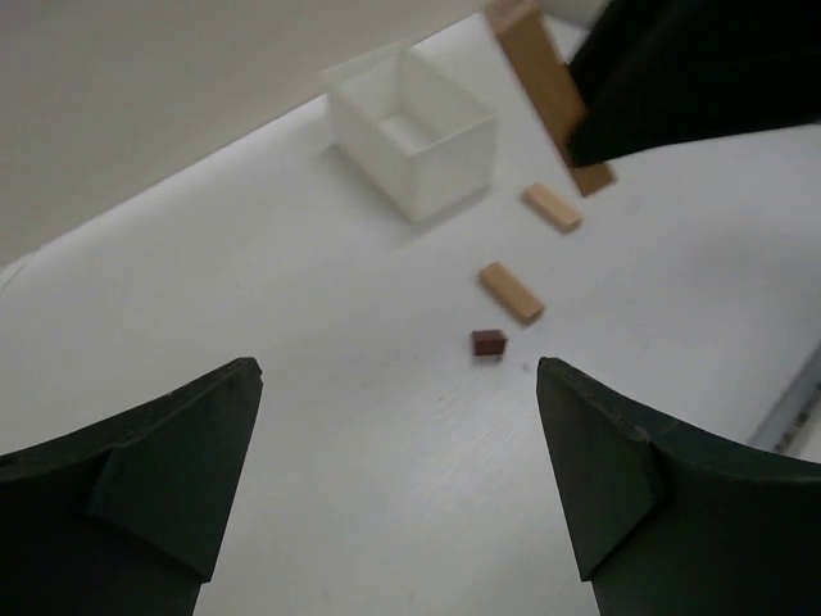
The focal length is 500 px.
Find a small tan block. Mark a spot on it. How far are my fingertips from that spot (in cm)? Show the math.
Where the fingertips would meet: at (394, 370), depth ≈ 14.9 cm
Small tan block: at (522, 304), depth ≈ 50.4 cm
Ahead = object depth - fingertip depth = 50.4 - 14.9 = 35.5 cm
Right of the fingertips ≈ 11.5 cm
Down from the fingertips ≈ -2.7 cm
Straight-line distance = √(ahead² + right² + down²) = √(35.5² + 11.5² + (-2.7)²) = 37.4 cm
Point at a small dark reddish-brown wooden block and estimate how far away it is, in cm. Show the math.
Pixel: (489, 340)
Opposite edges: (472, 343), (506, 343)
Span in pixels = 506 - 472 = 34 px
Actual span ≈ 3.2 cm
Distance from the camera = focal length × actual span / span in pixels = 500 × 3.2 / 34 = 47.1 cm
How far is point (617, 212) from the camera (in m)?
0.589
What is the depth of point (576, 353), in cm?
48.6
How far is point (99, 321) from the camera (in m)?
0.528
